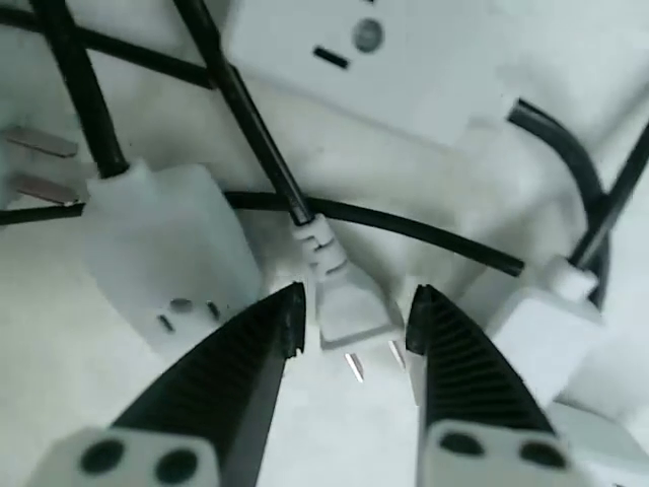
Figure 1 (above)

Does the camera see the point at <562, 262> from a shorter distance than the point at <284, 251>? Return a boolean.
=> true
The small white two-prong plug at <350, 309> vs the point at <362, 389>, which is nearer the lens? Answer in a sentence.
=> That's the small white two-prong plug at <350, 309>.
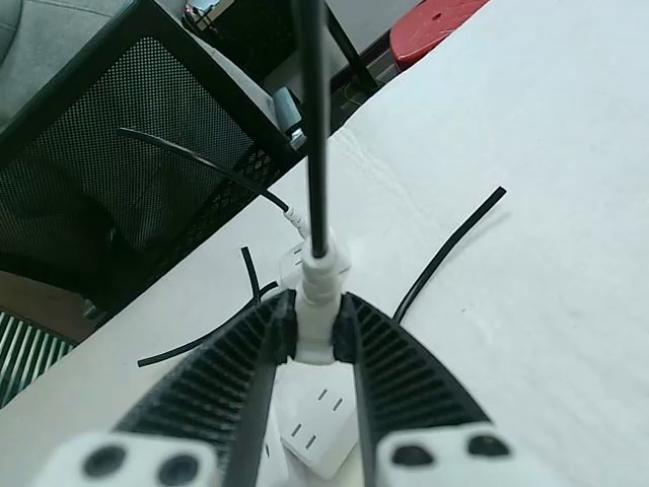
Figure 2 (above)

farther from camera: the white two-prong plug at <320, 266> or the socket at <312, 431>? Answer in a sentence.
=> It would be the socket.
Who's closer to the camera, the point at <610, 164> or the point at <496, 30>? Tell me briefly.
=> Closer: the point at <610, 164>
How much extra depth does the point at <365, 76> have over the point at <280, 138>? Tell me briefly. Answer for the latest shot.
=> 1215 mm more distance.
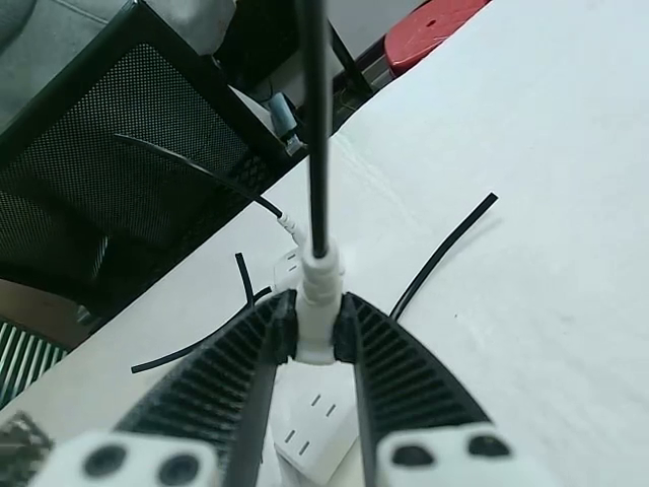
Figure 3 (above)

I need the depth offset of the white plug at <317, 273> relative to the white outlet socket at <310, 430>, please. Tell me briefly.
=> -117 mm.
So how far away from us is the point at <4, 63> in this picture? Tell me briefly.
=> Approximately 606 mm.
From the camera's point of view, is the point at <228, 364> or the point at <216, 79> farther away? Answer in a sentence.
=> That's the point at <216, 79>.
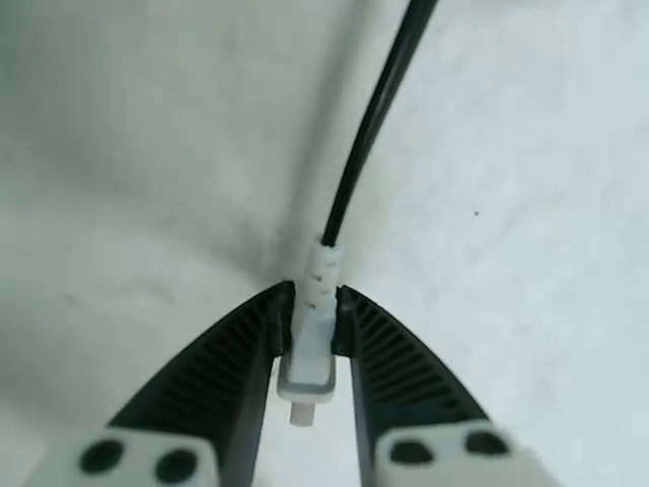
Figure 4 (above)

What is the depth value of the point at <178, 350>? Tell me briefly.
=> Around 164 mm.
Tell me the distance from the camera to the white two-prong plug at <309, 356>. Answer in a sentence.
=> I'd estimate 130 mm.
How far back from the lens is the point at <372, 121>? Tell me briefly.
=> 103 mm.
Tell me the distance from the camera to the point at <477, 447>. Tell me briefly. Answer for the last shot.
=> Around 78 mm.
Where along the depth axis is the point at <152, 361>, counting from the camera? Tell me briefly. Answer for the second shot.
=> Somewhere near 389 mm.
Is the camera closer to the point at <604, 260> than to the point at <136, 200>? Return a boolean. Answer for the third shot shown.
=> true
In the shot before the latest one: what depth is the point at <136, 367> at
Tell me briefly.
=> Somewhere near 399 mm.
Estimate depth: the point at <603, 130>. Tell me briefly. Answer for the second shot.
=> 276 mm or so.
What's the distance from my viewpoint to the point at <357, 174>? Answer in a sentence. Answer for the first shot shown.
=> I'd say 124 mm.
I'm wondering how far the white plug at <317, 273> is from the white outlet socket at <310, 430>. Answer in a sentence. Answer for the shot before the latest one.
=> The distance is about 147 mm.
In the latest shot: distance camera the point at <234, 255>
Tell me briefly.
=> Depth: 142 mm.
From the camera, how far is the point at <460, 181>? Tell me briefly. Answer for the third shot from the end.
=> 316 mm.
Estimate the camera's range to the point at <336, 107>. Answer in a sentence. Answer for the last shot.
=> The depth is 117 mm.
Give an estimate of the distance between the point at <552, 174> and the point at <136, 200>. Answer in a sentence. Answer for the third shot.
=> I'd say 605 mm.
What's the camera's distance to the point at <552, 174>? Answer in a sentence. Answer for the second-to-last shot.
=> The point at <552, 174> sits about 279 mm away.
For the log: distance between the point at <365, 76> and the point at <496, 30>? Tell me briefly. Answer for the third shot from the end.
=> Close to 1684 mm.
